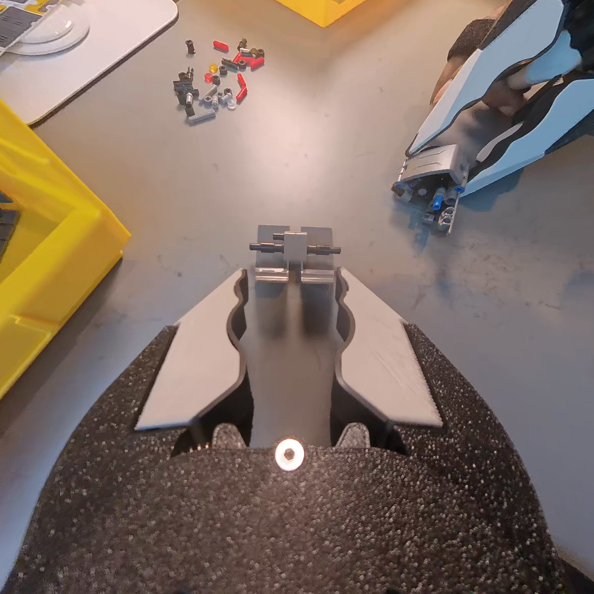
Does the spot at 494,165 sit beyond the 300 millimeters mark from the camera?
Answer: no
Need depth of the spot at 187,207 from the camera.
Answer: 193 millimeters
How far away from the viewer does the spot at 107,28 sit?
Answer: 248 millimeters
the spot at 4,81 or the spot at 578,419 nearer to camera
Answer: the spot at 578,419
the depth at the spot at 419,92?
Answer: 250 millimeters
Estimate the distance between the camera and the spot at 271,47.
Answer: 259 millimeters
